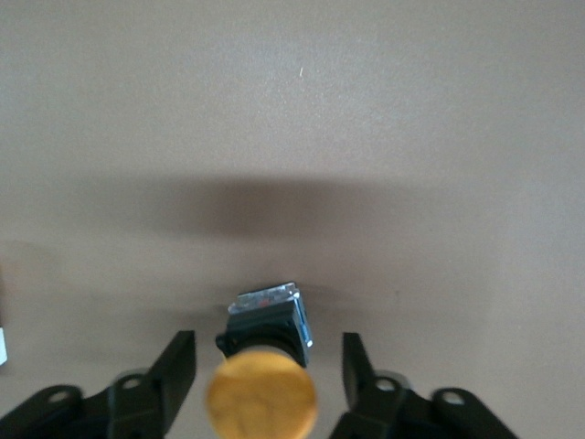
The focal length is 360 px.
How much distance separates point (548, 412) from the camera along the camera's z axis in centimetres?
20.5

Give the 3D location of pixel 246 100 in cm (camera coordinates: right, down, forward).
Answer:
(-2.4, -5.9, 17.3)

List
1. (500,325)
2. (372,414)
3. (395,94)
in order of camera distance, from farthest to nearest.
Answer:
(500,325)
(395,94)
(372,414)

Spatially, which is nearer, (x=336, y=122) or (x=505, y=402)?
(x=336, y=122)

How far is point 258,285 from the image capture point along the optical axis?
7.48 inches

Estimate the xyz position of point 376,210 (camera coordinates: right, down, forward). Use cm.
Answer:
(4.2, -0.5, 18.3)

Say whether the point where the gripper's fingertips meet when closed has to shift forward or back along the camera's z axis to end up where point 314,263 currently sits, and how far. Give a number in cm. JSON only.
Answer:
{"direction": "forward", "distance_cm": 2.4}

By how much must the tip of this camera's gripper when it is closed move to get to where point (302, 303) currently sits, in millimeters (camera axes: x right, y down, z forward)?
(15, -17, 22)

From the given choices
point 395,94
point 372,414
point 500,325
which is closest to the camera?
point 372,414

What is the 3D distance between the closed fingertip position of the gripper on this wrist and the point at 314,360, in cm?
4.5

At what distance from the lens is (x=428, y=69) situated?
17.0 cm

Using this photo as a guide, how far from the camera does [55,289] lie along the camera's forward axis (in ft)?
0.624

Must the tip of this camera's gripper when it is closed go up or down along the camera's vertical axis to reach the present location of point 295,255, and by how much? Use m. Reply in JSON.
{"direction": "up", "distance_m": 0.041}

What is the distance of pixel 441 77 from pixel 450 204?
2.48 inches

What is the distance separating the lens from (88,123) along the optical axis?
0.174m

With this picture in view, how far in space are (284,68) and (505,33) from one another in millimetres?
107

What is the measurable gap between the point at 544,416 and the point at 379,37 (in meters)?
0.231

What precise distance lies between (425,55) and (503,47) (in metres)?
0.038

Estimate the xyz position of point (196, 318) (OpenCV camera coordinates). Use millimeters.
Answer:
(-54, 54, 193)

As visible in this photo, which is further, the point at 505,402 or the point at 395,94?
the point at 505,402

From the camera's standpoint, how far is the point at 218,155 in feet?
0.582

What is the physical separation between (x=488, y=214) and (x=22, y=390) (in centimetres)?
27.6

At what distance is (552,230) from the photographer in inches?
7.28

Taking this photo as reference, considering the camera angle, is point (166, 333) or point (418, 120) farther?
point (166, 333)

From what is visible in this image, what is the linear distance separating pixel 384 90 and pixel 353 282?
0.099 metres

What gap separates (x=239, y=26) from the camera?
0.547ft

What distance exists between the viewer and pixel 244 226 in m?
0.184
